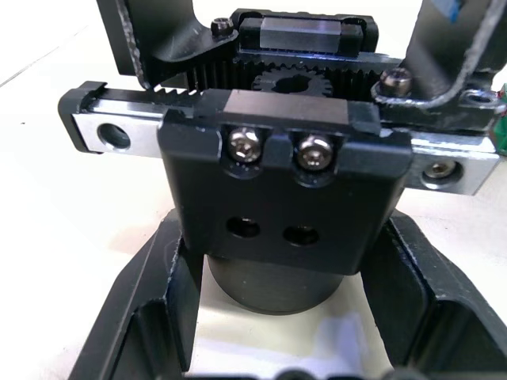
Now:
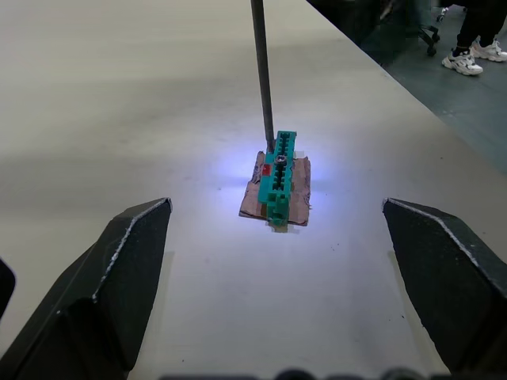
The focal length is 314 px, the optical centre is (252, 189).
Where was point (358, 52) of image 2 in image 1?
out of view
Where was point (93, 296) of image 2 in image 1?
on the gripper
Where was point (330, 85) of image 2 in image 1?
out of view
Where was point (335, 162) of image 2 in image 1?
out of view
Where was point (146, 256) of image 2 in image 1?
on the gripper
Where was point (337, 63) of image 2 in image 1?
out of view
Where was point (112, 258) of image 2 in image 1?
on the gripper
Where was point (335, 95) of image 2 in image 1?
out of view
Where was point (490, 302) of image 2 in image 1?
on the gripper
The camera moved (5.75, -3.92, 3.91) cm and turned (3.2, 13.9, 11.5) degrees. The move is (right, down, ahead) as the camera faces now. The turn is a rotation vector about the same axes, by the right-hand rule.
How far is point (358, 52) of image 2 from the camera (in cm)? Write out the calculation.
Match in image 1: out of view, so can't triangulate
Depth: about 26.1 cm
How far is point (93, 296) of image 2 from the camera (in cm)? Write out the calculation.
Match in image 1: it moves with the camera, so can't triangulate
Depth: about 5.7 cm
